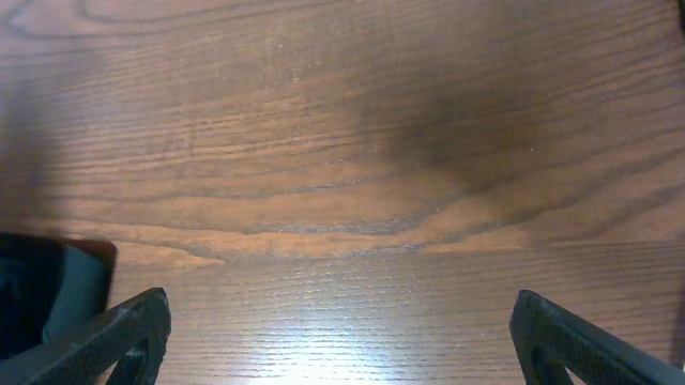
Depth-wise, of pixel column 659, row 340 and pixel column 244, row 113, the nearer is pixel column 659, row 340.
The estimated depth of pixel column 496, row 163 from the camera is 219 mm.
Pixel column 343, row 253 appears at a camera distance of 232 mm.
The camera depth at pixel column 477, row 304 is 209 mm.
The distance between the lens and pixel column 242, row 188 is 257 mm.
Seen from the camera, pixel column 440, row 106 lies at a depth of 233 mm.
